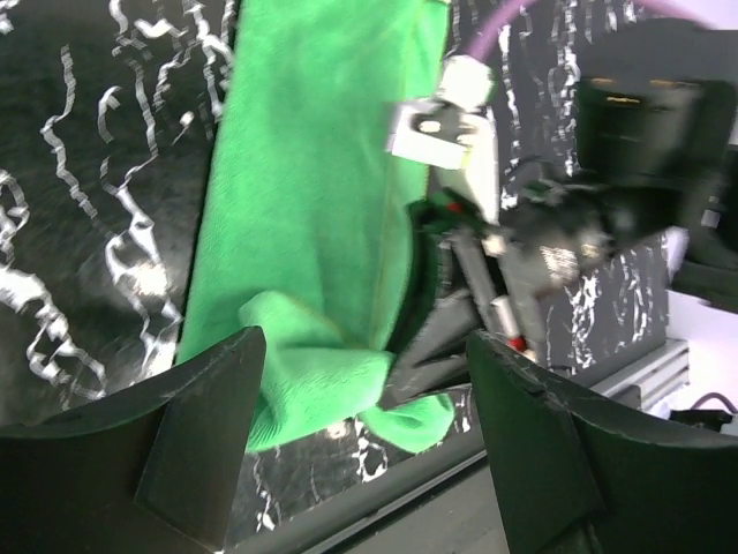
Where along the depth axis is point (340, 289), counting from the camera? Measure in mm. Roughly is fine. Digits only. 314
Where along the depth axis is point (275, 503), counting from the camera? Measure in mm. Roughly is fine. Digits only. 290
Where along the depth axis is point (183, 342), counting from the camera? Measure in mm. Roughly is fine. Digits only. 252
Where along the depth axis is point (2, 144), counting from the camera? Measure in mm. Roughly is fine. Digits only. 203
